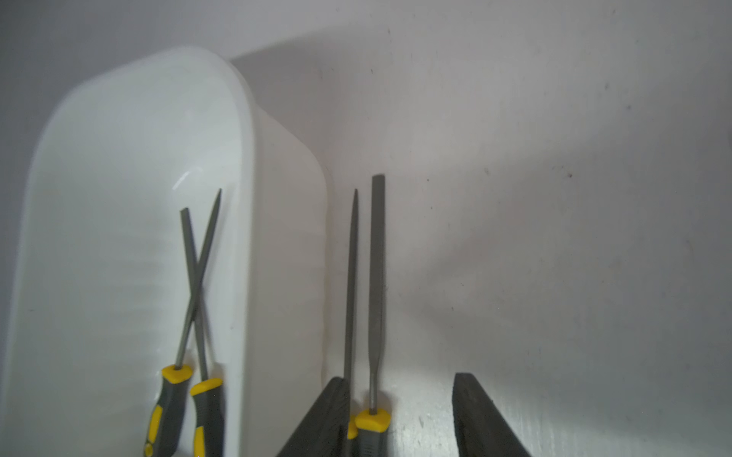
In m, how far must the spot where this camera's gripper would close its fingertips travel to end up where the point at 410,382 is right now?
0.04

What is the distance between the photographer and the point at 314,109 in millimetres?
162

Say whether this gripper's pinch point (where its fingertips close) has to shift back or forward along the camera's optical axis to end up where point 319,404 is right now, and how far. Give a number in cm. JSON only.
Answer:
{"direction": "back", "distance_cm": 2.1}

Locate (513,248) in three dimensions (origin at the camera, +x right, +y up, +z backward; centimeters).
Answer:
(6.2, -0.5, -11.9)

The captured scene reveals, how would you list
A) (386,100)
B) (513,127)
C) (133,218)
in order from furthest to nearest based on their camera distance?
1. (133,218)
2. (386,100)
3. (513,127)

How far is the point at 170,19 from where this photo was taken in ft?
0.72

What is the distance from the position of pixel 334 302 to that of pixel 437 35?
0.491 ft

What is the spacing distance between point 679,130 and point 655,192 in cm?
2.5

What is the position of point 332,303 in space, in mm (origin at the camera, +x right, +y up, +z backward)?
(-27, -36, -146)

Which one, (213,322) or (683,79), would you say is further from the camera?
(213,322)

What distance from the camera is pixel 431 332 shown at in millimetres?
127

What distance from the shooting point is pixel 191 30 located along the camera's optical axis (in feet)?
0.68

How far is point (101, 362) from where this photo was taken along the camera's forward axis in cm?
15.9

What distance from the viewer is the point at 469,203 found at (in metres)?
0.13

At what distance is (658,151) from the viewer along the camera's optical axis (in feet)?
0.34

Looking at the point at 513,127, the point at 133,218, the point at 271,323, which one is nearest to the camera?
the point at 271,323

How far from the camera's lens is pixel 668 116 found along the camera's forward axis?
10.5 centimetres

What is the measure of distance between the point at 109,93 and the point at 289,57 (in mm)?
98

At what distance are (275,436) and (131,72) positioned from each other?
16.1cm

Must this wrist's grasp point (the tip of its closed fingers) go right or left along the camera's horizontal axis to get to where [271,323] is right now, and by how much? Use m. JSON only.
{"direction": "left", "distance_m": 0.047}

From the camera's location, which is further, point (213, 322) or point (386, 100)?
point (213, 322)

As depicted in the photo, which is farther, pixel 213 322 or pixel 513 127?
pixel 213 322

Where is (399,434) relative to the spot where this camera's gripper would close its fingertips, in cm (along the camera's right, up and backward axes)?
(0.4, -4.2, -3.4)

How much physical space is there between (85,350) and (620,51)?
1.048ft

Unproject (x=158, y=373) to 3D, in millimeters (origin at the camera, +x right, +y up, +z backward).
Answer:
(-157, -90, -180)

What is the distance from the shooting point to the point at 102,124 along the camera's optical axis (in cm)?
13.9

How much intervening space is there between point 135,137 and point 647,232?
26.5 cm
